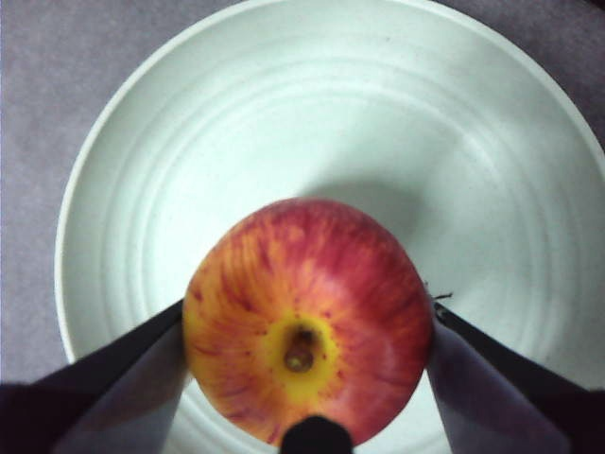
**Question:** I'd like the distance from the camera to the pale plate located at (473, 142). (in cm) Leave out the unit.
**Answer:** 15.9

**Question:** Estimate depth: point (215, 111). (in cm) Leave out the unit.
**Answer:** 17.3

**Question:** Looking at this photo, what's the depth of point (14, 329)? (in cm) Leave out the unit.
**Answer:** 19.4

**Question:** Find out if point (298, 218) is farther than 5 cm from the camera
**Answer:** Yes

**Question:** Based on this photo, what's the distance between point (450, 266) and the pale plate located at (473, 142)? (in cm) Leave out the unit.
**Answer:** 4.7

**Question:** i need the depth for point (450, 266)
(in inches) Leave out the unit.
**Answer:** 6.4

